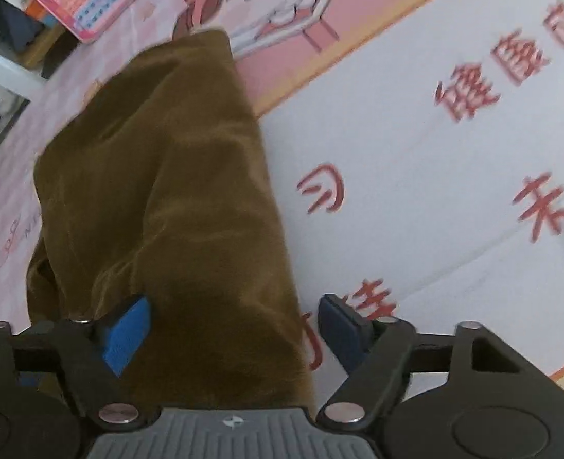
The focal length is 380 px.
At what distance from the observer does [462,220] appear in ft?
0.484

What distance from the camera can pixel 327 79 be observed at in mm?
202

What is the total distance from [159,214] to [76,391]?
4.12 inches

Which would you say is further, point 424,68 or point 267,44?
point 267,44

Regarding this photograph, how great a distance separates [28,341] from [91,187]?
122 millimetres

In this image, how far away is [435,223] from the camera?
0.503 ft

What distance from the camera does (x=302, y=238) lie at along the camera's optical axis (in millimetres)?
185

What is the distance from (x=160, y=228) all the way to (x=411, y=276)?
0.341 ft

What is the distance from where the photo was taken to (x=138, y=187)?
0.555ft

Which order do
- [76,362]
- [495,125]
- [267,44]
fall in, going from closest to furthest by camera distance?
[76,362] < [495,125] < [267,44]

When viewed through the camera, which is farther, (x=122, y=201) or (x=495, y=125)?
(x=122, y=201)

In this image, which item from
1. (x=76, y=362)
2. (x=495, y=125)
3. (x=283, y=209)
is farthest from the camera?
(x=283, y=209)

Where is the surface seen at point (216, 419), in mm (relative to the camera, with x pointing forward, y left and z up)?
(54, 9, -30)

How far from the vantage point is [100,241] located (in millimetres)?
166

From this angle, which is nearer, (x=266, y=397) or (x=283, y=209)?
(x=266, y=397)

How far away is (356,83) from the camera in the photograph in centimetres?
19.1

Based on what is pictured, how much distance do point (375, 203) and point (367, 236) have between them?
1.6cm

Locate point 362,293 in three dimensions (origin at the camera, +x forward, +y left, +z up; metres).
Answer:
(0.162, -0.035, -0.027)

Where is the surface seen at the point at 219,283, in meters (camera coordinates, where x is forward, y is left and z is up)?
(0.126, 0.020, -0.018)

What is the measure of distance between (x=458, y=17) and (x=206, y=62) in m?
0.141

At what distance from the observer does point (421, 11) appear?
0.590 ft

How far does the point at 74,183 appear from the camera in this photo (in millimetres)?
188

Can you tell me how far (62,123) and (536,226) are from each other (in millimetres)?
456
